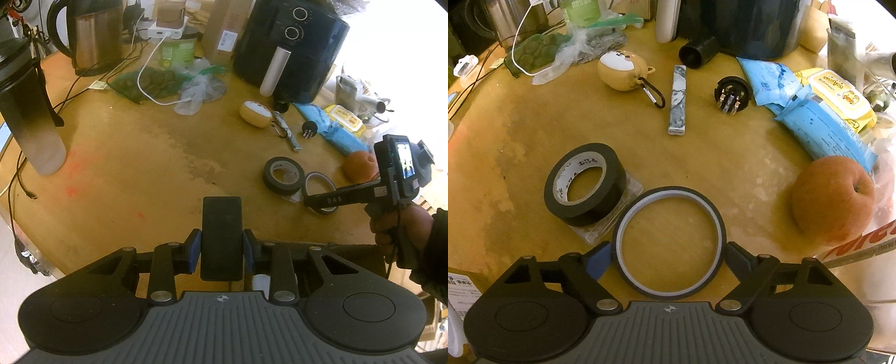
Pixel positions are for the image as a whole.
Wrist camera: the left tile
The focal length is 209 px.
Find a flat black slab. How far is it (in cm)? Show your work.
Location: (222, 238)
Edge pixels: (222, 196), (222, 281)
Size in pixels = 281 - 196 = 85 px
Physical size ~ 6.2 cm
Distance from the camera = focal length * physical size / size in pixels = 209 * 6.2 / 85 = 15.2 cm
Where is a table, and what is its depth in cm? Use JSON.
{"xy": [134, 156], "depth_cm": 32.2}
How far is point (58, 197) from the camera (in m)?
0.25
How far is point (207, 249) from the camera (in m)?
0.14
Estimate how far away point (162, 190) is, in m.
0.30
